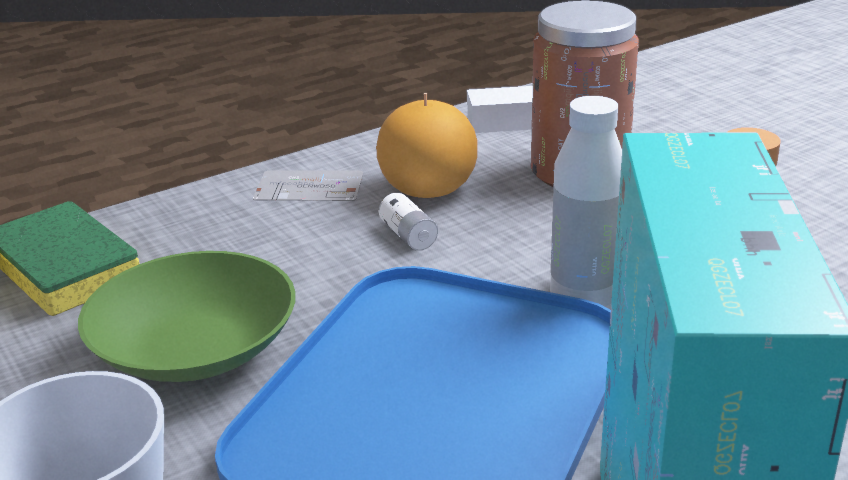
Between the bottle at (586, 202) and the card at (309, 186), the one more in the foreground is the bottle.
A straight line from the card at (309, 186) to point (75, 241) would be 0.202 meters long.
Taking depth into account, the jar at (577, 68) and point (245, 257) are 0.291 meters apart.
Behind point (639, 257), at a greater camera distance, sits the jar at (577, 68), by 0.379 meters.
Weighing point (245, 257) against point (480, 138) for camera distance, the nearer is point (245, 257).
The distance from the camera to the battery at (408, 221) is 0.776 meters.
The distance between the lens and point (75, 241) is 0.762 meters.
